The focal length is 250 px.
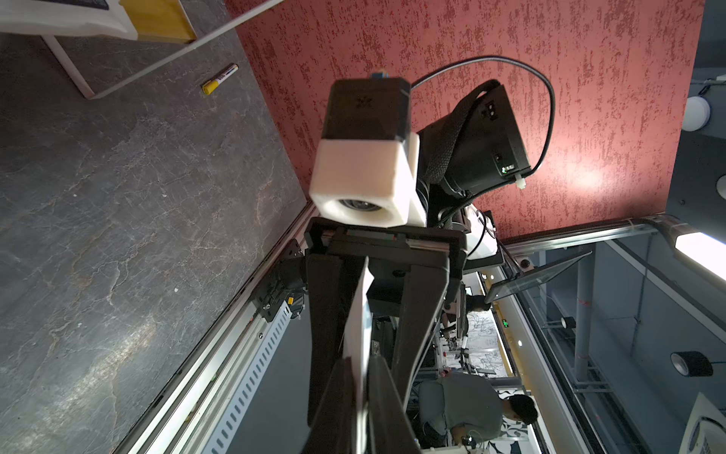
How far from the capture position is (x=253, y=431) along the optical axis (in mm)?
424

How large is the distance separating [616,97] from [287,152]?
83.9 cm

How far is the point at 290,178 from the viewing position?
70.3 cm

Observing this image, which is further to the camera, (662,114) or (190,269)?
(662,114)

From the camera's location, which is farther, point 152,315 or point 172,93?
point 172,93

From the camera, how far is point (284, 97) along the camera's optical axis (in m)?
0.70

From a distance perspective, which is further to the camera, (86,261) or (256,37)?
(256,37)

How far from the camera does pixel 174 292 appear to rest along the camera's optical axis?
35.1cm

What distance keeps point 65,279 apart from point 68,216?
6.0 cm

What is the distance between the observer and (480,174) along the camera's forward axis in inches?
7.28

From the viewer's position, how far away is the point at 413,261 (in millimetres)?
142

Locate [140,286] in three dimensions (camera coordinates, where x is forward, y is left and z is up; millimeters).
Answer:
(313, 270, -70)

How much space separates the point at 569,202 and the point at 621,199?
0.12 meters

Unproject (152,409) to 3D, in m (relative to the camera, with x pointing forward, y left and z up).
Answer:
(0.304, 0.248, -0.206)

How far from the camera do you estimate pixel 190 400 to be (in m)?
0.34

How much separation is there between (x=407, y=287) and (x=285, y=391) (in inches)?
20.05

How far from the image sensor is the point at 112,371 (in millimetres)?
273

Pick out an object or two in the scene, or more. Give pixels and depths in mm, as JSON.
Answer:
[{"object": "yellow pen", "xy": [221, 78], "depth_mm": 504}]
